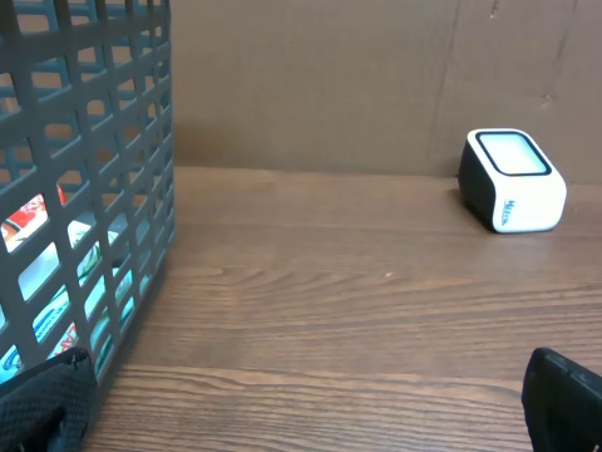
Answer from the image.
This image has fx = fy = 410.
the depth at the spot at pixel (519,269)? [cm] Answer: 42.1
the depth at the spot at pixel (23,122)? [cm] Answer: 14.4
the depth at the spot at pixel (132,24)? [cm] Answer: 22.4
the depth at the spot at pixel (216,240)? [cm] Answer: 45.2
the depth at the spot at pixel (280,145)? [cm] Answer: 62.1
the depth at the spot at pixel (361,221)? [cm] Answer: 49.6
